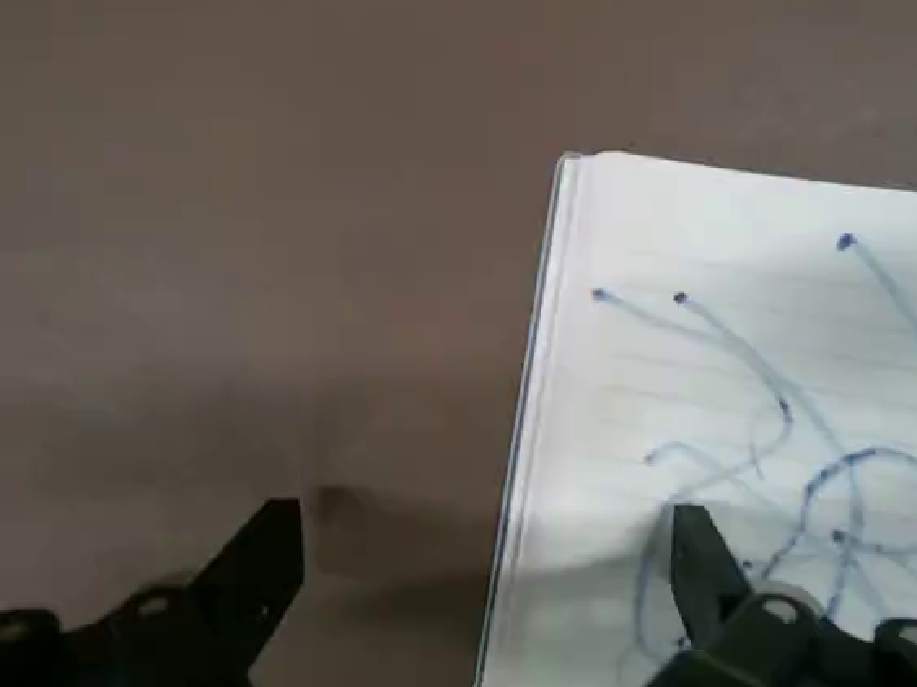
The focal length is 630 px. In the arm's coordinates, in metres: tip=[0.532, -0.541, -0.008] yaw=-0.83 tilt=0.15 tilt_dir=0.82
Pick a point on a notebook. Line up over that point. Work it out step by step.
Notebook: pixel (805, 358)
Going straight down, the gripper lands at: (490, 511)
Error right in the image ≈ 0.073 m
Error up in the image ≈ 0.038 m
Image right, in the arm's axes = (cos(yaw), sin(yaw)) = (cos(-0.83), sin(-0.83)) = (0.675, -0.738)
Image up, in the arm's axes = (-sin(yaw), cos(yaw)) = (0.738, 0.675)
Move = error right · image right + error up · image up = 0.073 · (0.675, -0.738) + 0.038 · (0.738, 0.675) = (0.077, -0.028) m
New position = tip + move = (0.532, -0.541) + (0.077, -0.028) = (0.609, -0.569) m
Distance to move = √(0.077² + (-0.028)²) = 0.082 m
Lined up already (within 0.02 m)? 0.082 ≥ 0.02, so no
